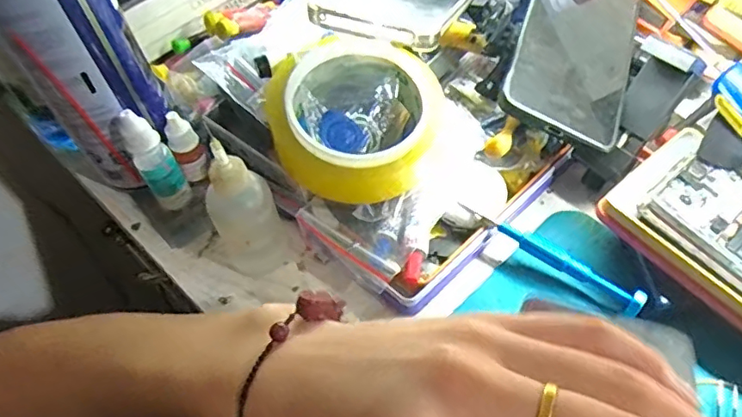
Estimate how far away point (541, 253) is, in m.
0.34
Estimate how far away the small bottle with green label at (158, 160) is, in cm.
36.3
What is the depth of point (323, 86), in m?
0.32
